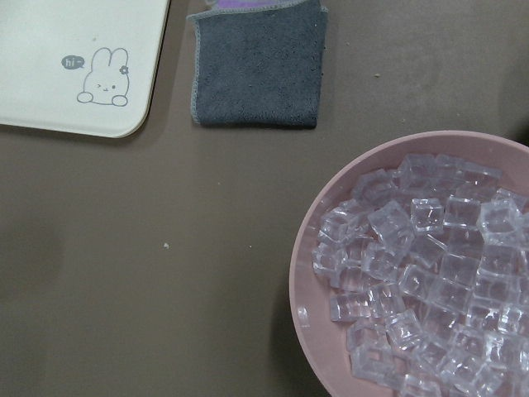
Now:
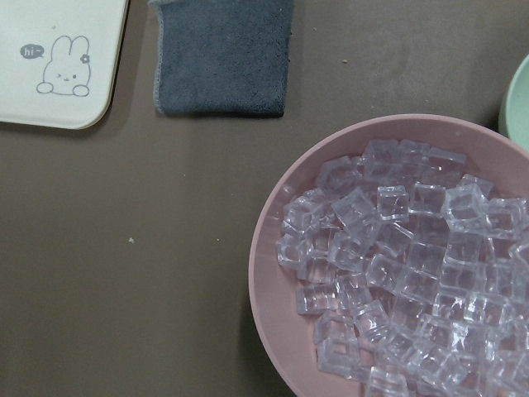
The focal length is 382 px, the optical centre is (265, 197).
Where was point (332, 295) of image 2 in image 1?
[365, 303]
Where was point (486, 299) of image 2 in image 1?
[520, 311]
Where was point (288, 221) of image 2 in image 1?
[324, 230]
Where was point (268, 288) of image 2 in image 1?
[305, 295]
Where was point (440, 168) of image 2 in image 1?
[475, 182]
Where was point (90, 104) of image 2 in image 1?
[129, 114]
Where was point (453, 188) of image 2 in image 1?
[487, 202]
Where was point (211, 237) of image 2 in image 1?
[244, 244]
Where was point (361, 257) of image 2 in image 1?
[395, 267]
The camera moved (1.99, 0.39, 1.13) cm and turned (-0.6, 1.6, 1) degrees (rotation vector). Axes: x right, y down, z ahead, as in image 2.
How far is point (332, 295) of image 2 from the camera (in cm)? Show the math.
Same point in image 1: (365, 303)
Lens distortion: small
Corrected for the turn = (365, 303) rotated by (0.6, -1.6, -1) degrees = (355, 296)
Disparity in x = 355 - 332 = 23 px
Pixels from centre = 355 - 265 = 90 px
Depth = (focal length * move right - pixels from centre * move ahead) / disparity = (382 * 1.99 - 90 * 1.13) / 23 = (760.18 - 101.7) / 23 = 658.48 / 23 = 28.6 cm
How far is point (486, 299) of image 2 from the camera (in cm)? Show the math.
Same point in image 1: (520, 311)
Lens distortion: small
Corrected for the turn = (520, 311) rotated by (0.6, -1.6, -1) degrees = (506, 300)
Disparity in x = 506 - 486 = 20 px
Pixels from centre = 506 - 265 = 241 px
Depth = (focal length * move right - pixels from centre * move ahead) / disparity = (382 * 1.99 - 241 * 1.13) / 20 = (760.18 - 272.33) / 20 = 487.85 / 20 = 24.4 cm
